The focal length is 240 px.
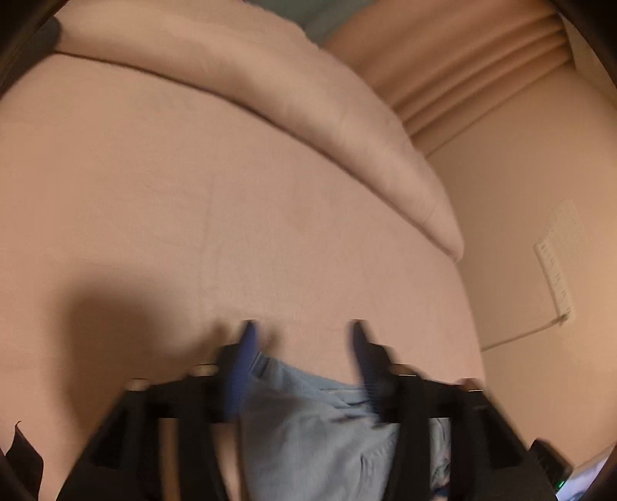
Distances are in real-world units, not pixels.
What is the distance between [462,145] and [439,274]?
39.98 inches

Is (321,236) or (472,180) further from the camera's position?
(472,180)

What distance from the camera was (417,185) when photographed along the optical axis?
428mm

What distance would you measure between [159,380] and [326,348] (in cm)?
15.2

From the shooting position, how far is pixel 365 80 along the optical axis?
31.45 inches

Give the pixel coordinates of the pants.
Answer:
[316,431]

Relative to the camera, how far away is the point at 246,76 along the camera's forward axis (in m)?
0.223

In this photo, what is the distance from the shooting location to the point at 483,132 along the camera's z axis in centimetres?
89.1

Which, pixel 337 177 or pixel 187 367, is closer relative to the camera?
pixel 187 367

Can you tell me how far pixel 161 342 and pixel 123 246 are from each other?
0.074 meters

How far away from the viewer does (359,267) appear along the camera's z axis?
1.006ft

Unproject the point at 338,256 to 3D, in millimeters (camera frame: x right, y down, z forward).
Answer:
(38, -5, 290)

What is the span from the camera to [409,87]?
80.8 centimetres

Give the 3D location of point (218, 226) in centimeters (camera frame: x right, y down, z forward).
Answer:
(-7.7, -3.0, 19.8)

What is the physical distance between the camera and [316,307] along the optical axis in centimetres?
23.2

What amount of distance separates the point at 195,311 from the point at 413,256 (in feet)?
1.349

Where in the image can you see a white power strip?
(555,265)

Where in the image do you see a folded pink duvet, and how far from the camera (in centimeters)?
[308, 115], 28.0 centimeters

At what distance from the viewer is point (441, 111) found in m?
0.878

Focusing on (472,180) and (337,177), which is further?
(472,180)
